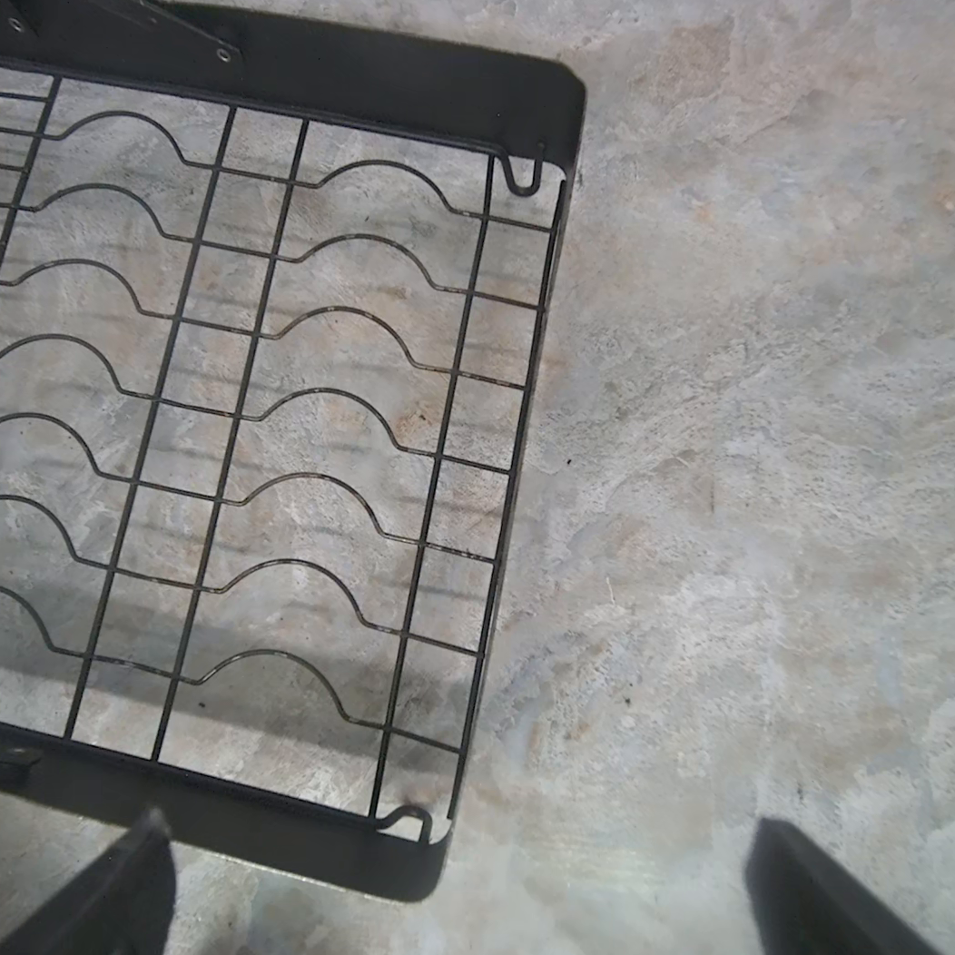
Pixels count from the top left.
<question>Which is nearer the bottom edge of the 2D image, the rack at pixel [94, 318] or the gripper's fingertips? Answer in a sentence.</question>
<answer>The gripper's fingertips are nearer the bottom of the 2D image than the rack at pixel [94, 318].</answer>
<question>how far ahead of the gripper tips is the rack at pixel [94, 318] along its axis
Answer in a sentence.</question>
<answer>That'd be 23.6 cm.</answer>
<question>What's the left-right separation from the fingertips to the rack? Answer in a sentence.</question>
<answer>My estimate is 17.1 cm left.</answer>
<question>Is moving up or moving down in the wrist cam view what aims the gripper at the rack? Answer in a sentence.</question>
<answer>Shift up, then it points at the rack.</answer>
